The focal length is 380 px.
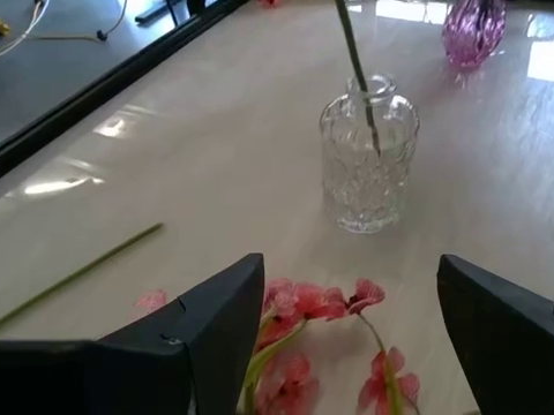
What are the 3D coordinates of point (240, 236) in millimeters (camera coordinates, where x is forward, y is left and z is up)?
(287, 27, -22)

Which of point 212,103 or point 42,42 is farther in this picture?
point 42,42

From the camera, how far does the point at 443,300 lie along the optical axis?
96 millimetres

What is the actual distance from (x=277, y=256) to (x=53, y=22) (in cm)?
317.0

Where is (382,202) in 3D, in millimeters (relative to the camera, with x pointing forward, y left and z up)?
(256, -74, 4)

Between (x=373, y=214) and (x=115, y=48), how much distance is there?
2535 millimetres

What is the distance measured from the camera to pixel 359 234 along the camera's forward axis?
0.903 ft

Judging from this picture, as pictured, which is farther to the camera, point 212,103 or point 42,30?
point 42,30

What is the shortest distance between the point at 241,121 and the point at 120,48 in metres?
2.343

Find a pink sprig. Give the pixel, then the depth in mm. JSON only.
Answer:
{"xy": [317, 306], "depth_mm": 212}

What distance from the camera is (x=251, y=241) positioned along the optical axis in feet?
0.930

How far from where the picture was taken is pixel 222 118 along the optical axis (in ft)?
1.279

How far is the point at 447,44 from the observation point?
0.405 meters

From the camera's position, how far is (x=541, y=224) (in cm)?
25.8

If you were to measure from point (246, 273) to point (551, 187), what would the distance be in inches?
11.59

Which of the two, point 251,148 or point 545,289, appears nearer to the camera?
point 545,289

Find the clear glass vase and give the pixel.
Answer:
(367, 161)

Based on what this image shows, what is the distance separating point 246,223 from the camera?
0.971ft

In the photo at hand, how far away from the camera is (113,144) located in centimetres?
38.1
